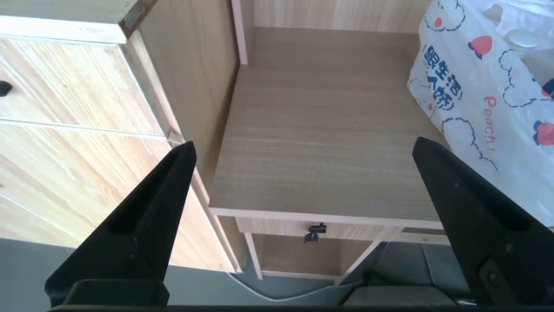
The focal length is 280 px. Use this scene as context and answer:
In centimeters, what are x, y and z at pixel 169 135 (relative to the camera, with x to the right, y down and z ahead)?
(-12.2, -3.1, 34.2)

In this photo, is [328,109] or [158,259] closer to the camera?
[158,259]

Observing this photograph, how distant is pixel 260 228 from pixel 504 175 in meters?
0.350

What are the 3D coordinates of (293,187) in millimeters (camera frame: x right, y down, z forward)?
(31, 38, 422)

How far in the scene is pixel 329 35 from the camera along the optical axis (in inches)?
25.01

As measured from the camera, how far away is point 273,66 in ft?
1.887

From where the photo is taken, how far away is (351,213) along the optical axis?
39.9 cm

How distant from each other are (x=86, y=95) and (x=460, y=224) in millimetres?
331

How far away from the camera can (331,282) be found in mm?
986

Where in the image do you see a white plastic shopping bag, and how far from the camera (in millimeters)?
[485,95], 352 millimeters

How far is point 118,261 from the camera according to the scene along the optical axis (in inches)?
3.00

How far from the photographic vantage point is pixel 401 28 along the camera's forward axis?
24.92 inches

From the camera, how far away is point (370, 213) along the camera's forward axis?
399 millimetres

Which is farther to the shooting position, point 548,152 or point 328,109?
point 328,109

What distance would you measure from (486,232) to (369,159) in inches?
14.87

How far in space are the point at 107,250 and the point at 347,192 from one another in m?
0.374

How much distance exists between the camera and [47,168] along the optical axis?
45.2 cm

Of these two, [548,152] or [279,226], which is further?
[279,226]
